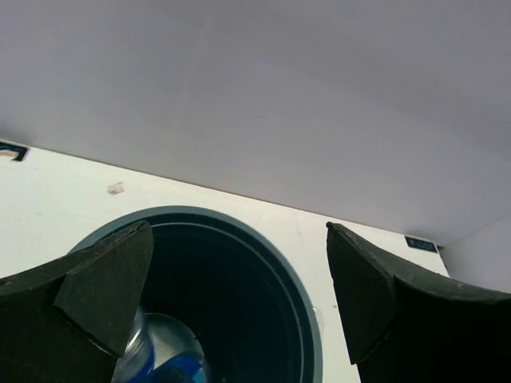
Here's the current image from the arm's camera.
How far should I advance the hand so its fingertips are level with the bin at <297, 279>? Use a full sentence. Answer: Counting only the direction the gripper points, the bin at <297, 279> is ahead of the jaw tips by 4.9 centimetres.
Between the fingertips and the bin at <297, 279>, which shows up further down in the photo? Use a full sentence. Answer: In the photo, the bin at <297, 279> appears further down.
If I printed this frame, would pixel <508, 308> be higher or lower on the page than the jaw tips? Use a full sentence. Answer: In the frame, pixel <508, 308> appears lower than the jaw tips.
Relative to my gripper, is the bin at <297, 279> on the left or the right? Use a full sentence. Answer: Aligning the TCP with the bin at <297, 279> requires a shift to the right.
